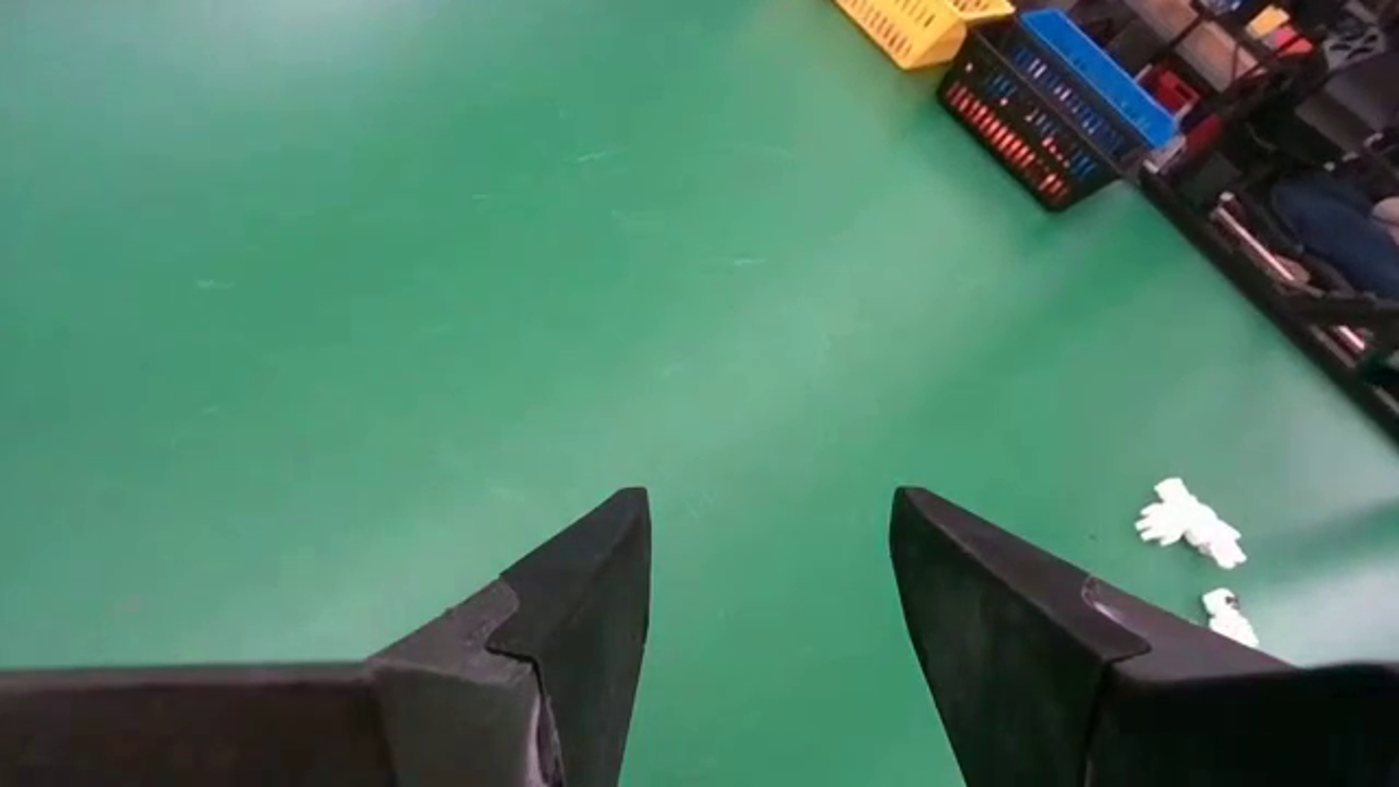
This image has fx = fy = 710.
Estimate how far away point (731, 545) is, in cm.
23.7
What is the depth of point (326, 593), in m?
0.170
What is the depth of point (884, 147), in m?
0.462
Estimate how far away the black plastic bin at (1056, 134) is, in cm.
51.0
